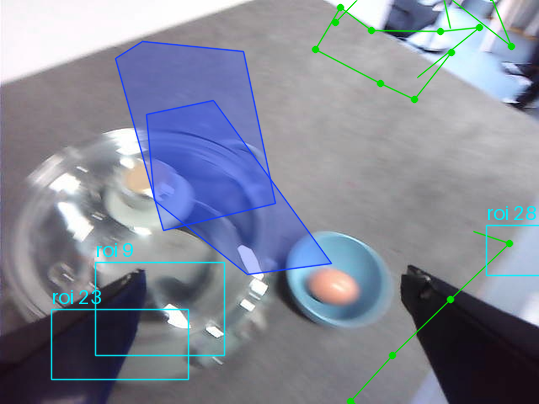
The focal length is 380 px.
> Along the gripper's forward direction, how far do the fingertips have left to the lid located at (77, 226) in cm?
21.9
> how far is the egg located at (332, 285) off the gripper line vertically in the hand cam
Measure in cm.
down: 19.2
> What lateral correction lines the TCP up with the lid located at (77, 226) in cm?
left: 18.9
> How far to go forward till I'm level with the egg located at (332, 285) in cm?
29.4
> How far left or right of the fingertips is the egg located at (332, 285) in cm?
right: 7.0
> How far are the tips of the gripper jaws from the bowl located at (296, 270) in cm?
35.1
